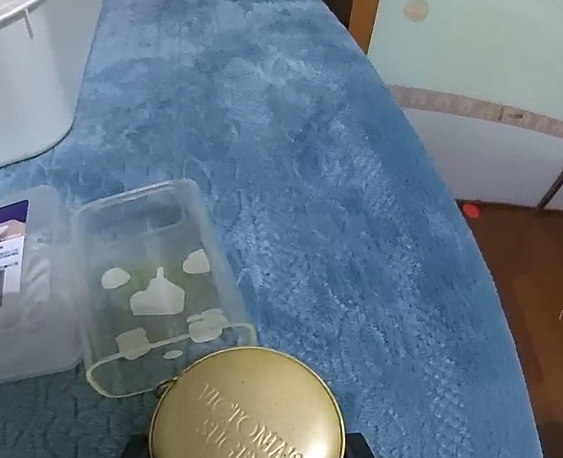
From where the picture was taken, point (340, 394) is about 11.9 cm away.
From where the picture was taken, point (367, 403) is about 11.8 cm away.
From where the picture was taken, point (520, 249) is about 106.8 cm away.
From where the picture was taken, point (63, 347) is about 10.8 cm away.
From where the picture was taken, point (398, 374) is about 12.5 cm away.
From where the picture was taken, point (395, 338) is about 13.3 cm away.
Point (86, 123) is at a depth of 19.8 cm.
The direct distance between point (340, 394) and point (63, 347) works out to 8.6 cm.
